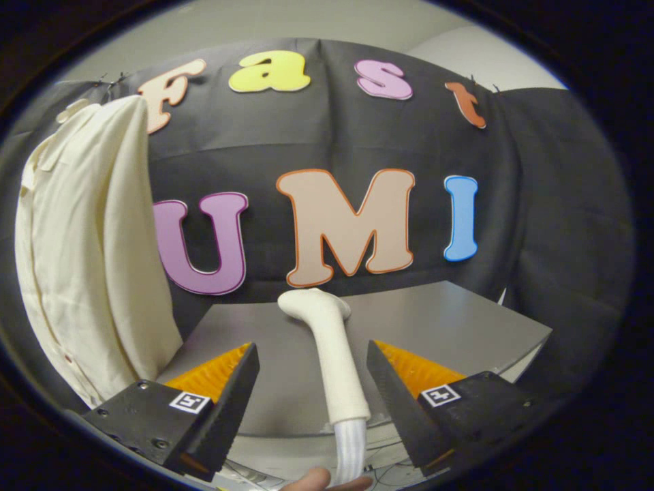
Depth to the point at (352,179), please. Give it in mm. about 530 mm
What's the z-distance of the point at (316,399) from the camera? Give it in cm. about 16.5 cm
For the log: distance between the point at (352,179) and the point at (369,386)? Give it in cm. about 49.5 cm
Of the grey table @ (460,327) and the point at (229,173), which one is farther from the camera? the point at (229,173)
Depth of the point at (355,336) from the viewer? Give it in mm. about 284 mm
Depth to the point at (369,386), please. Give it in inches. about 7.1 in
